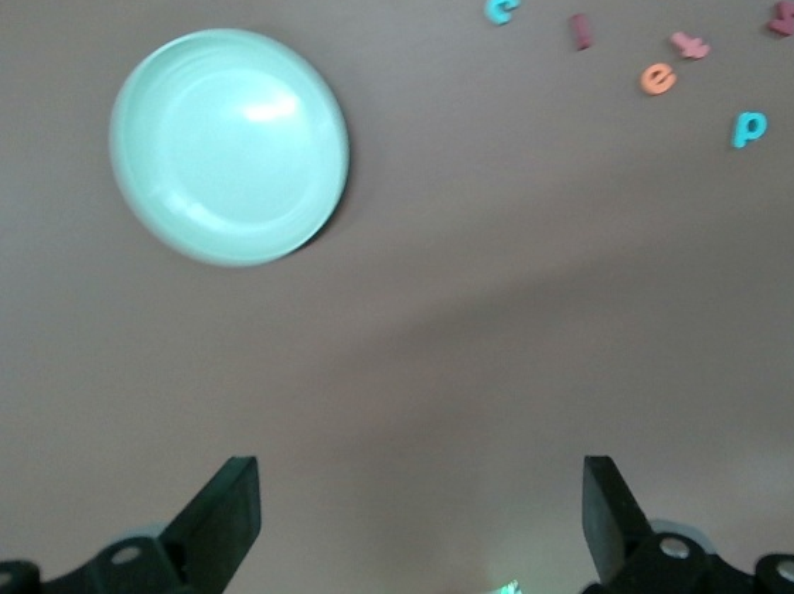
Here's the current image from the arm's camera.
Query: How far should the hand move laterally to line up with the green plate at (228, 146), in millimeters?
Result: 195 mm left
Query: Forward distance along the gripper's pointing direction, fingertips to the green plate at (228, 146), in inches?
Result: about 13.3 in
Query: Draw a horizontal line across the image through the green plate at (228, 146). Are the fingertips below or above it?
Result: below
